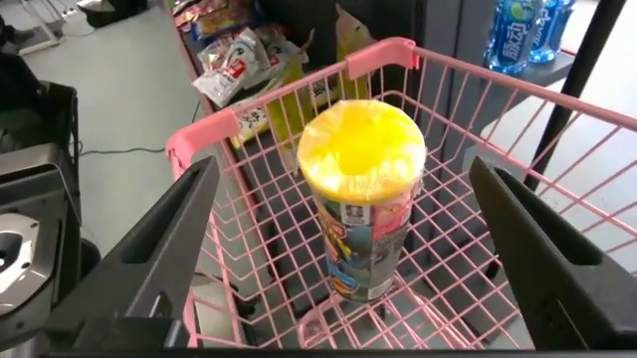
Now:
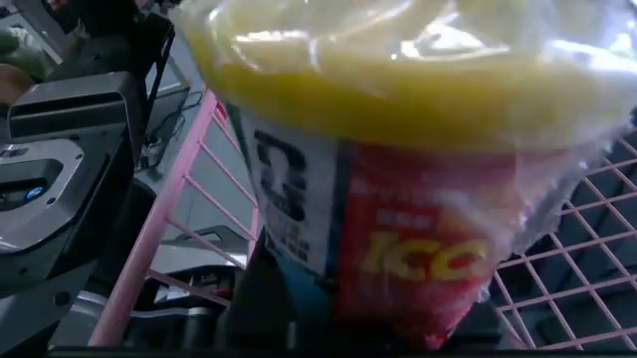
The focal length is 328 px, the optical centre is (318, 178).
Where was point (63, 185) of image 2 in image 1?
[30, 251]
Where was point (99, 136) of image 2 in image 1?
[40, 205]
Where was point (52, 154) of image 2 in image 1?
[6, 228]
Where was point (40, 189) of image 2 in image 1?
[3, 260]
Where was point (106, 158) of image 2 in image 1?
[59, 221]
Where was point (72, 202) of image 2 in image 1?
[44, 263]
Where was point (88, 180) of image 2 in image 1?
[51, 242]
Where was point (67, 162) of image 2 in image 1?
[25, 232]
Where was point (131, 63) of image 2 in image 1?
[48, 134]
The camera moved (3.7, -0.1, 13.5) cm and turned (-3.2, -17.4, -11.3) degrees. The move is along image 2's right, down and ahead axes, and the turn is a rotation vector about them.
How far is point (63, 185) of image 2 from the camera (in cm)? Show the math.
Match in image 1: (30, 251)
Lens distortion: small
With the camera's turn undone = (30, 251) rotated by (3.2, 17.4, 11.3) degrees = (168, 182)
Parallax in x = 168 - 63 = 105 px
Pixels from centre = 168 - 318 = -150 px
Depth = (focal length * move right - pixels from centre * move ahead) / parallax = (328 * 3.7 - (-150) * 13.5) / 105 = (1213.6 - (-2025)) / 105 = 3238.6 / 105 = 30.8 cm
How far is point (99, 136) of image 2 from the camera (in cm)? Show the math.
Match in image 1: (40, 205)
Lens distortion: small
With the camera's turn undone = (40, 205) rotated by (3.2, 17.4, 11.3) degrees = (181, 147)
Parallax in x = 181 - 99 = 82 px
Pixels from centre = 181 - 318 = -137 px
Depth = (focal length * move right - pixels from centre * move ahead) / parallax = (328 * 3.7 - (-137) * 13.5) / 82 = (1213.6 - (-1849.5)) / 82 = 3063.1 / 82 = 37.4 cm
